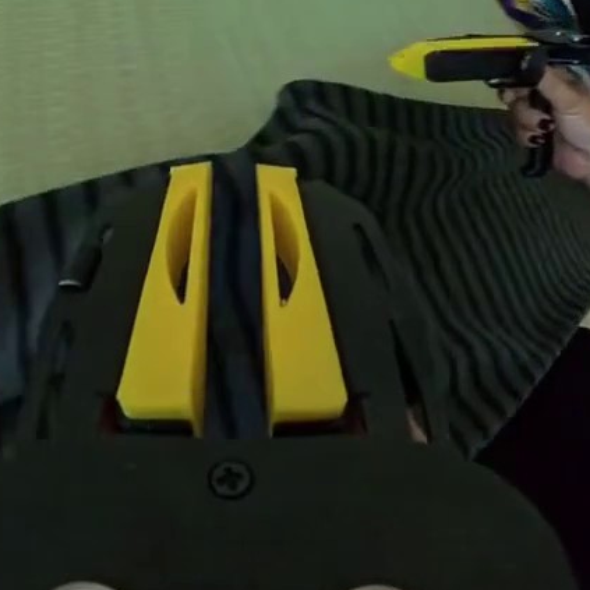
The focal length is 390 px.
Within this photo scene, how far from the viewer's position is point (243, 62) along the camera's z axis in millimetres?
339

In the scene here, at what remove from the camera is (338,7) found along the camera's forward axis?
1.401 ft

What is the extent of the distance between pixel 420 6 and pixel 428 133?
1.129 ft

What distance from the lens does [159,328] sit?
0.076 meters

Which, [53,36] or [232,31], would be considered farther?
[232,31]

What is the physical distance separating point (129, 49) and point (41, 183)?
0.154m

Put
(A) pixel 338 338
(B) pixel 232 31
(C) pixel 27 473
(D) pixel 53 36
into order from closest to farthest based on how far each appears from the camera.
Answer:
(C) pixel 27 473 → (A) pixel 338 338 → (D) pixel 53 36 → (B) pixel 232 31

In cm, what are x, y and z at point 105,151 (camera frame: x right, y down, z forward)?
(-14.6, -10.6, 26.2)

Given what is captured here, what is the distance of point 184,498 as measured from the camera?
53mm

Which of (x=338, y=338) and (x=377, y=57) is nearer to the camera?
(x=338, y=338)

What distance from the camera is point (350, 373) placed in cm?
7.6

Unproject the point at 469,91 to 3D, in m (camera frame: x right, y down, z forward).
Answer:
(0.282, -0.293, 0.523)

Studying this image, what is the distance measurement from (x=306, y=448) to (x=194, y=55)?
36.7cm

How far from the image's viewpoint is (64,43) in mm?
251

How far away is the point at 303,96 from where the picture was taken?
0.315m

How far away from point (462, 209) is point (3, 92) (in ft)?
1.502

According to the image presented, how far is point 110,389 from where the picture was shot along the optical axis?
0.067 m

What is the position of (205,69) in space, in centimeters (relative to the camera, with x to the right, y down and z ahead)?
(-8.1, -20.9, 31.8)

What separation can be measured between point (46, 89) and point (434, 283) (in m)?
0.385

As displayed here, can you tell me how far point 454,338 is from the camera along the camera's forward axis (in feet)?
1.165

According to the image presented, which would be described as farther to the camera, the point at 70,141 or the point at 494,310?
the point at 494,310

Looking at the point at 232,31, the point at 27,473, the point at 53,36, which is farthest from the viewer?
the point at 232,31

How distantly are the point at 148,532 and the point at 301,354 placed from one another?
4.2 centimetres
